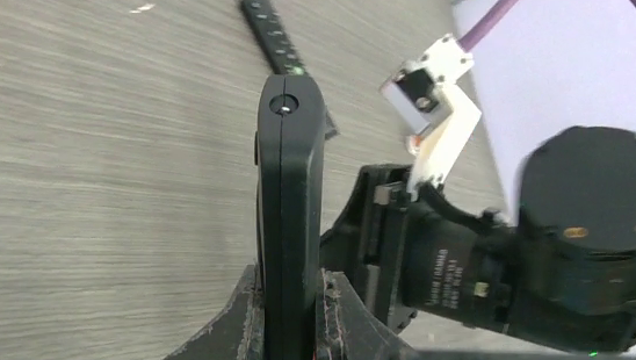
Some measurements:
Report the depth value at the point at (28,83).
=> around 29.6 cm
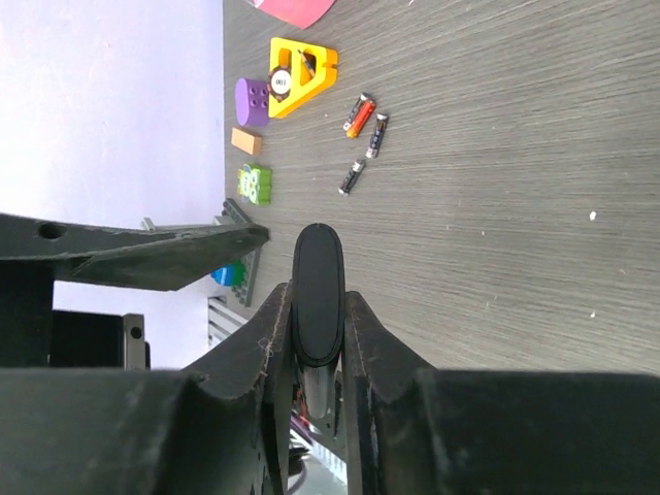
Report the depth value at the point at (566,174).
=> around 28.8 cm
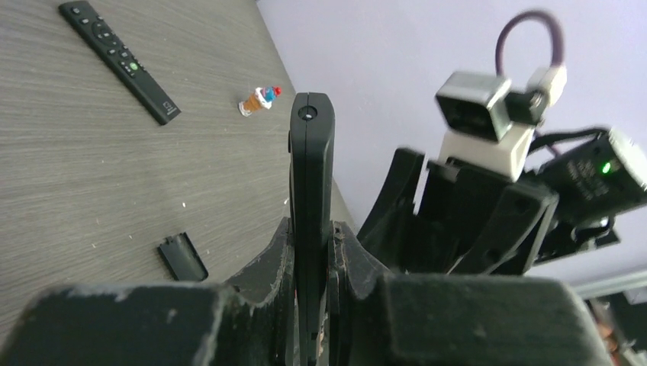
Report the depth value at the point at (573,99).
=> around 69.4 cm
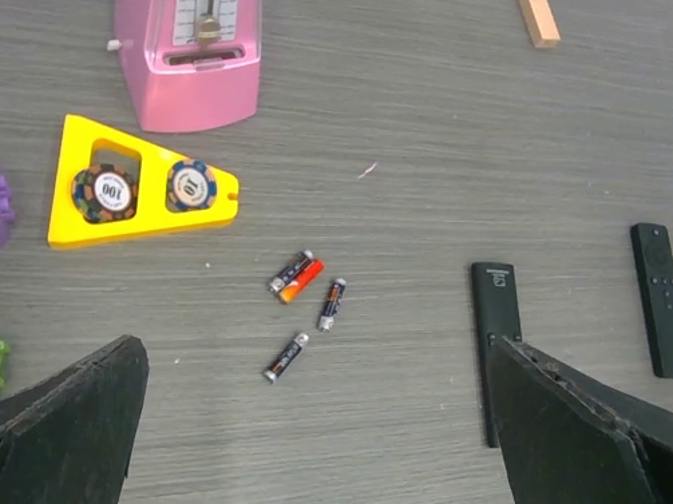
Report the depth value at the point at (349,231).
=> around 47.0 cm
